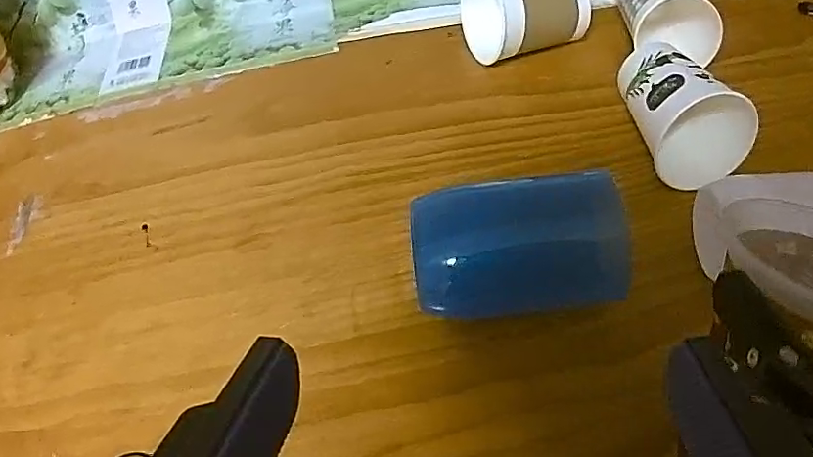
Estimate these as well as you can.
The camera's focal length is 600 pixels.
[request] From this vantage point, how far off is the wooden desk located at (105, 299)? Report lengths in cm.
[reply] I'd estimate 29.9cm.
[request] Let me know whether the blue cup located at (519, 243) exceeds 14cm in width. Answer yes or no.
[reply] No.
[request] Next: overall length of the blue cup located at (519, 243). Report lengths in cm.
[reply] I make the blue cup located at (519, 243) about 9.9cm.
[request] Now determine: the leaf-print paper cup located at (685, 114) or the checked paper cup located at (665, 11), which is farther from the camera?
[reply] I'd go with the checked paper cup.
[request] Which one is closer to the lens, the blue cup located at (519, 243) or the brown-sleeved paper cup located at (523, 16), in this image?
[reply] That's the blue cup.
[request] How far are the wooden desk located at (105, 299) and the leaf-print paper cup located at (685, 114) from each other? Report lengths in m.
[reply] roughly 0.354m
